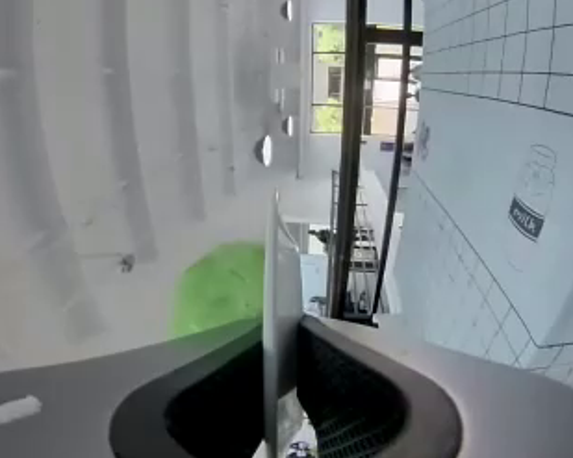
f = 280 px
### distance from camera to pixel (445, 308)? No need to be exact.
0.66m.

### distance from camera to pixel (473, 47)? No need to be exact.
0.47m.

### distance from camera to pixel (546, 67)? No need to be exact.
0.27m.

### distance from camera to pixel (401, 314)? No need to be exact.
1.04m.

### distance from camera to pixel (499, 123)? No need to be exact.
0.42m.

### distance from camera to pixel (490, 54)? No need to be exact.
0.41m.

